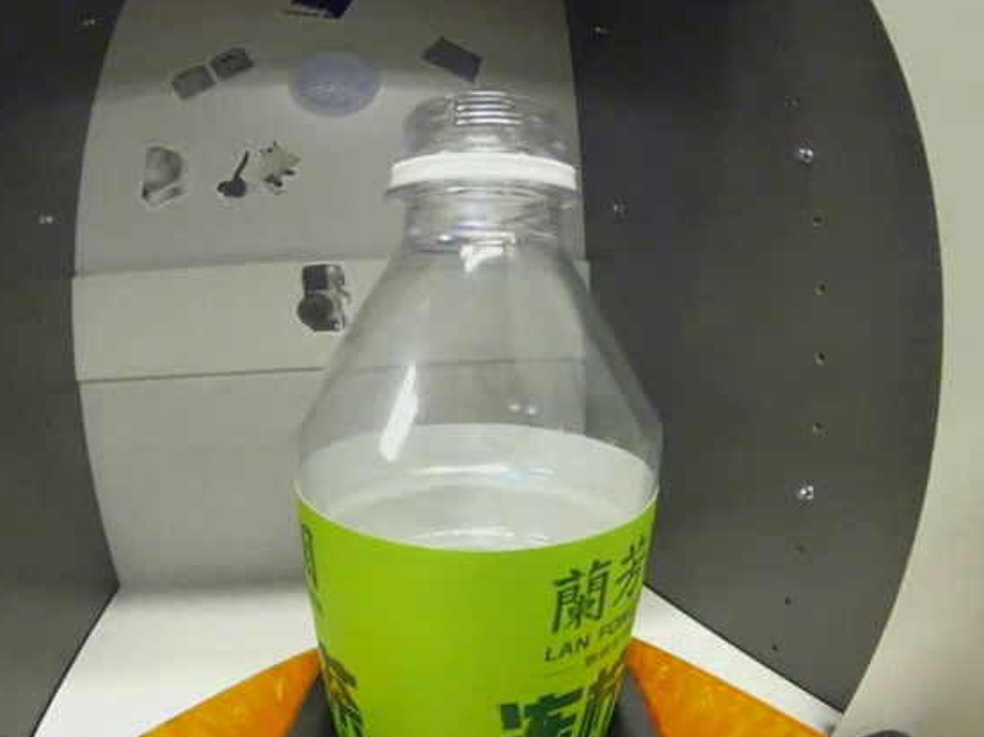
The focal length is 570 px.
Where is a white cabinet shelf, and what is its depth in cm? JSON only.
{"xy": [171, 647], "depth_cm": 25.1}
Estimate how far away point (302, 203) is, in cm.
35.4
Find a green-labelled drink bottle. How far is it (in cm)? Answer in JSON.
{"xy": [476, 523], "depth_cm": 7.8}
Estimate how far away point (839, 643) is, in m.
0.181
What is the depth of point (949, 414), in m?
0.132
